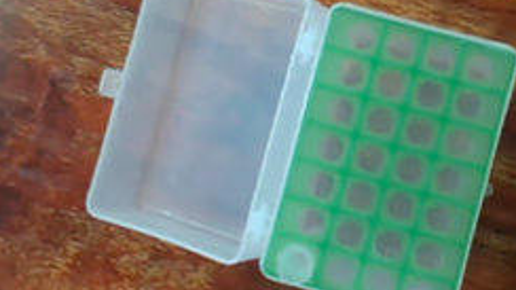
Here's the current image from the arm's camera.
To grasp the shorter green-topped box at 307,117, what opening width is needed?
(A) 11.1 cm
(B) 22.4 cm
(A)
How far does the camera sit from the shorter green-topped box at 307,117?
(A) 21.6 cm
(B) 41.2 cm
(B)
